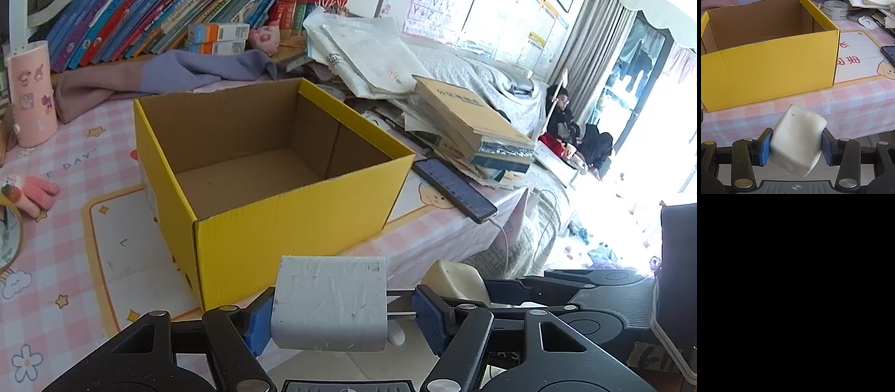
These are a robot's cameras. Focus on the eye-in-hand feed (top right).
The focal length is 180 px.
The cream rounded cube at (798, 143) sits 13.0 centimeters from the camera.
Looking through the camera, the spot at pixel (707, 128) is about 28.9 centimeters away.
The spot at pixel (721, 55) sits 21.7 centimeters from the camera.
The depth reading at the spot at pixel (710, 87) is 25.3 centimeters.
